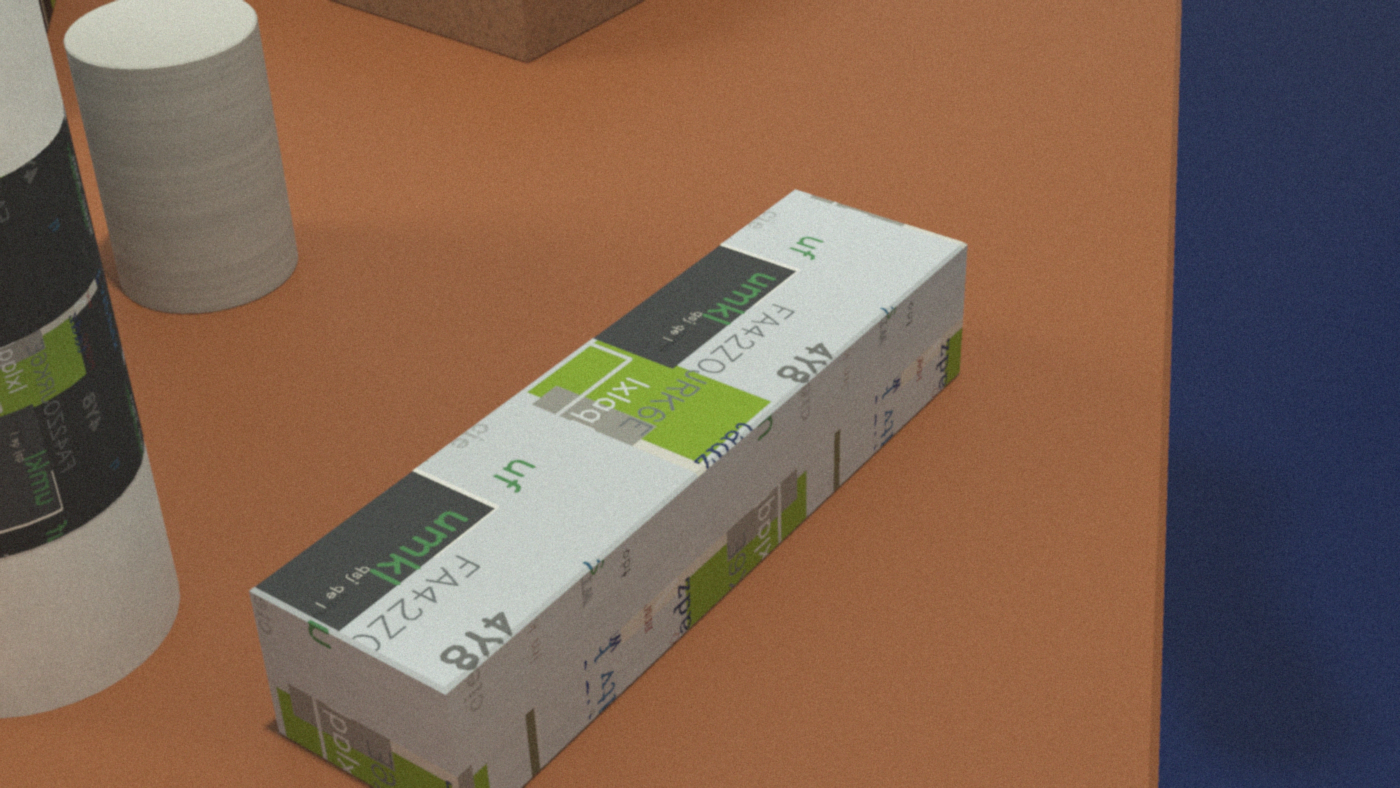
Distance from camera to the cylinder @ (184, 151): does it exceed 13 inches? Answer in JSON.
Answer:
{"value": true}
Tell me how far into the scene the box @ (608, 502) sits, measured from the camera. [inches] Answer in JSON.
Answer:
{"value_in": 14.6}
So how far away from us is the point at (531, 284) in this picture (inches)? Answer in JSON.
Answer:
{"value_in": 20.2}
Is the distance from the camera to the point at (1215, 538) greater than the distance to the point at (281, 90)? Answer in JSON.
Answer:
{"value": true}
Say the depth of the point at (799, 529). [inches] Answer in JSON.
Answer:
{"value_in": 16.7}
